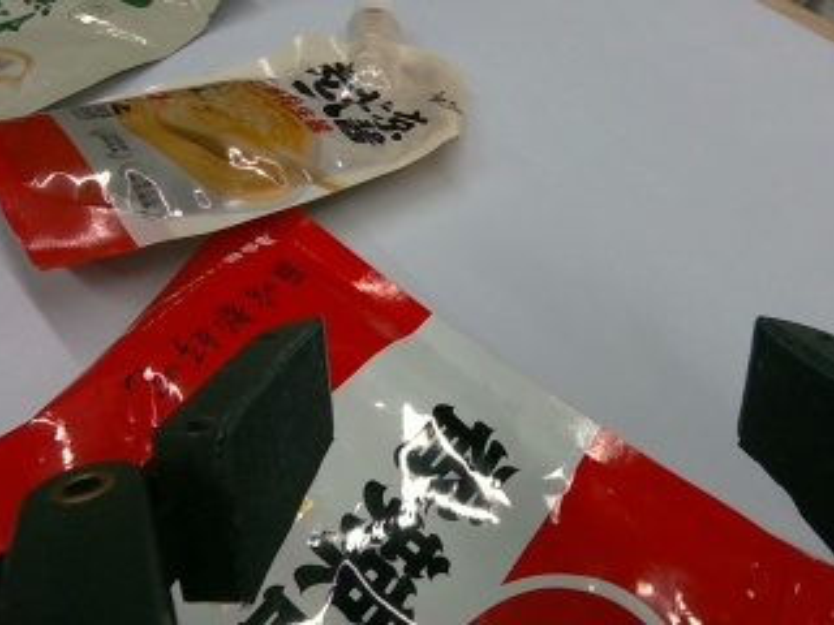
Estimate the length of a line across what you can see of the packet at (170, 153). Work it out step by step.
True size ≈ 15.4 cm
Edges: (1, 207), (448, 66)
Size in pixels = sqrt((448 - 1)^2 + (207 - 66)^2) = 469 px
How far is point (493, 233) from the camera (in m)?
0.196
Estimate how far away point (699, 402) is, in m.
0.169
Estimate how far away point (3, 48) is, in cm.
21.0
